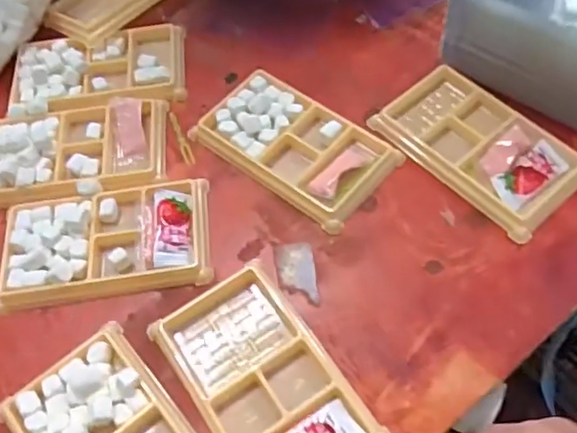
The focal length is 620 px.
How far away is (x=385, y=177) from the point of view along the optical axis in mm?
421

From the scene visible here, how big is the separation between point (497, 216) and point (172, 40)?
0.960ft

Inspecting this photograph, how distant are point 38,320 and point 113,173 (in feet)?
0.379

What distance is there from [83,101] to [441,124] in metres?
0.272

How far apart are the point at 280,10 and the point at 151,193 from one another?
0.212m

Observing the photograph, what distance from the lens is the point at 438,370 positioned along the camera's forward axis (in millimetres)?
354

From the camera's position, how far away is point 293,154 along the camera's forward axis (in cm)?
43.5

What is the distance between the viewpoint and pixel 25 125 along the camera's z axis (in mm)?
472

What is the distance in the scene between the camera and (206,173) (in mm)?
444

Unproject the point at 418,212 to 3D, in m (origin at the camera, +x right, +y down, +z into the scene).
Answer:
(0.086, -0.002, 0.408)

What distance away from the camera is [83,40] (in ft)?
1.656

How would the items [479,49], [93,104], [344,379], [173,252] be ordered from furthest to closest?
1. [93,104]
2. [479,49]
3. [173,252]
4. [344,379]

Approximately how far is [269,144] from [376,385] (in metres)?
0.182

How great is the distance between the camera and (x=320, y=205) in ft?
1.347

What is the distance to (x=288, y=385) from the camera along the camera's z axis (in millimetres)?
359

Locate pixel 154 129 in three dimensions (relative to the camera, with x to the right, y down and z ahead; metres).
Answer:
(-0.098, -0.064, 0.459)

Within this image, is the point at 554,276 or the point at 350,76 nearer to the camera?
the point at 554,276

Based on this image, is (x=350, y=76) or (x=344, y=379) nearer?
(x=344, y=379)

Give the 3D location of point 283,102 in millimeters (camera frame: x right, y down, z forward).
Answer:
(-3, -83, 455)

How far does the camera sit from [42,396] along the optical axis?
1.166 feet

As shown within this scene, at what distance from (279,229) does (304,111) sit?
9.5 cm

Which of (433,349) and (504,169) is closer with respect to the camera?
(433,349)

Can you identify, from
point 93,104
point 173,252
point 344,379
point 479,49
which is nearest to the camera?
point 344,379
